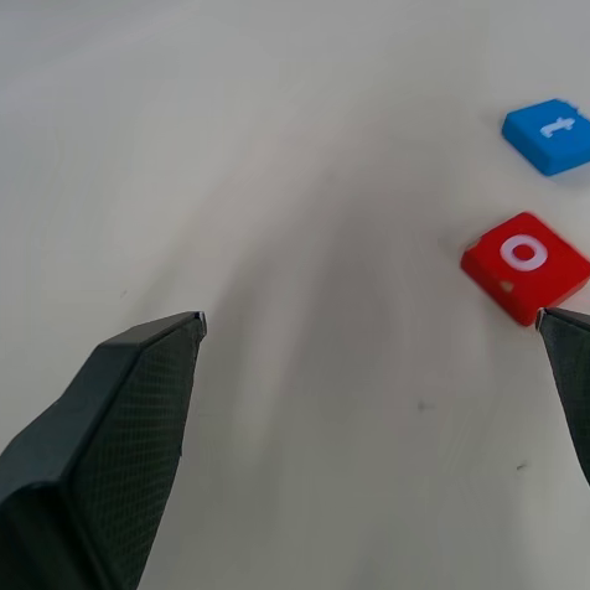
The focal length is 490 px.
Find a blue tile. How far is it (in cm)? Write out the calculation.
Pixel: (552, 135)
Opposite edges: (526, 108), (584, 162)
Size in pixels = √((584 − 526)² + (162 − 108)²) = 79 px
Real size ≈ 3.3 cm
Depth = focal length × real size / size in pixels = 490 × 3.3 / 79 = 20.5 cm
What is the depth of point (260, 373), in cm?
14.4
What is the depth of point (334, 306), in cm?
15.9
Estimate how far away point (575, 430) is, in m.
0.09
